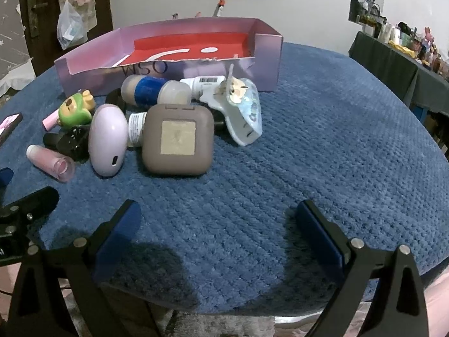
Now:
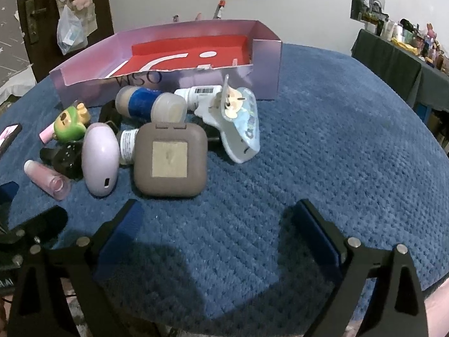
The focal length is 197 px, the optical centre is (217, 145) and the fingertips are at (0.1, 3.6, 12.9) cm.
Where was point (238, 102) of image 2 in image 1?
[242, 90]
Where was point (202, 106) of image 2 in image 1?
[206, 93]
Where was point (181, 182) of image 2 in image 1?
[188, 160]
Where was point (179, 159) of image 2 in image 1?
[187, 138]
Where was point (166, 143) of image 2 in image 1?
[175, 123]
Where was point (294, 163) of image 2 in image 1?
[294, 147]
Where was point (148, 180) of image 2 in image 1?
[157, 157]
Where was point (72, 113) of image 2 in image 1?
[78, 99]
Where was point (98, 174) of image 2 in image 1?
[106, 153]
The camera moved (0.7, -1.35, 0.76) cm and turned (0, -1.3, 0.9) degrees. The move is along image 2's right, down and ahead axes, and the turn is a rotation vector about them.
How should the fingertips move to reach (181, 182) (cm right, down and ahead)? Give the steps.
Same point in image 1: (188, 160)
Lens distortion: small
Corrected for the turn = (188, 160) rotated by (0, 1.3, -0.9) degrees = (193, 160)
Parallax in y = 160 - 182 = -22 px
Pixels from centre = 160 - 145 = 15 px
Depth = (focal length × move down - pixels from centre × move ahead) / parallax = (197 × (-1.35) - 15 × 0.76) / (-22) = (-265.95 - 11.4) / (-22) = -277.35 / (-22) = 12.6 cm
Right of the camera = (x - centre x) × depth / focal length = (181 - 217) × 12.6 / 197 = -2.3 cm
Down from the camera = (y - centre y) × depth / focal length = (182 - 145) × 12.6 / 197 = 2.4 cm
From the fingertips = (right, down, depth) - fingertips = (-2.3, 2.4, 12.6) - (0.1, 3.6, 12.9) = (-2.4, -1.2, -0.3) cm
Is that point where the fingertips would close? maybe
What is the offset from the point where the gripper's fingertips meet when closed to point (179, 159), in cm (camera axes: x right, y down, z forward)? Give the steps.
Same point in image 1: (187, 138)
Lens distortion: small
Corrected for the turn = (187, 138) rotated by (0, 1.3, -0.9) degrees = (191, 138)
Parallax in y = 138 - 159 = -21 px
Pixels from centre = 138 - 145 = -7 px
Depth = (focal length × move down - pixels from centre × move ahead) / parallax = (197 × (-1.35) - (-7) × 0.76) / (-21) = (-265.95 - (-5.32)) / (-21) = -260.63 / (-21) = 12.4 cm
Right of the camera = (x - centre x) × depth / focal length = (179 - 217) × 12.4 / 197 = -2.4 cm
Down from the camera = (y - centre y) × depth / focal length = (159 - 145) × 12.4 / 197 = 0.9 cm
From the fingertips = (right, down, depth) - fingertips = (-2.4, 0.9, 12.4) - (0.1, 3.6, 12.9) = (-2.5, -2.7, -0.5) cm
Is that point where the fingertips would close? no
